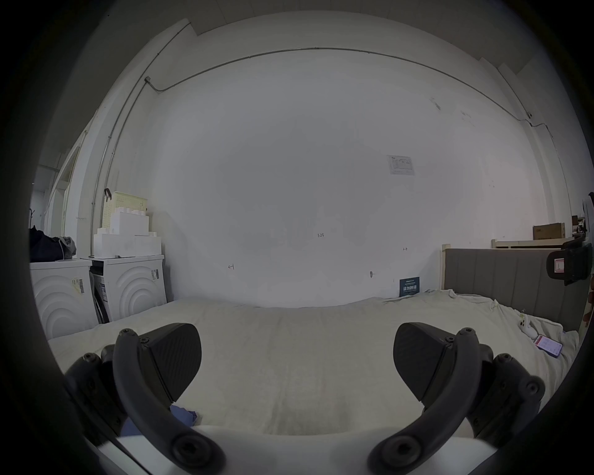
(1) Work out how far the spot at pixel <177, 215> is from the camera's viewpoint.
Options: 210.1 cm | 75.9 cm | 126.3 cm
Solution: 126.3 cm
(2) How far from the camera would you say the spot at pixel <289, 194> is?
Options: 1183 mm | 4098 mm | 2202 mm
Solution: 1183 mm
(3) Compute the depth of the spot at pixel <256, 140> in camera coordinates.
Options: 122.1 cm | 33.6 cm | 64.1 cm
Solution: 122.1 cm
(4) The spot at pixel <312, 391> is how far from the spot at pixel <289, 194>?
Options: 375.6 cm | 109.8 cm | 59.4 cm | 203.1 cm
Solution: 109.8 cm
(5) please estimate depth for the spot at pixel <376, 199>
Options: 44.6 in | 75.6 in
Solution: 44.6 in
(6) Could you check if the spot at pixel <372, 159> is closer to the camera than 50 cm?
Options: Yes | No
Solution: No
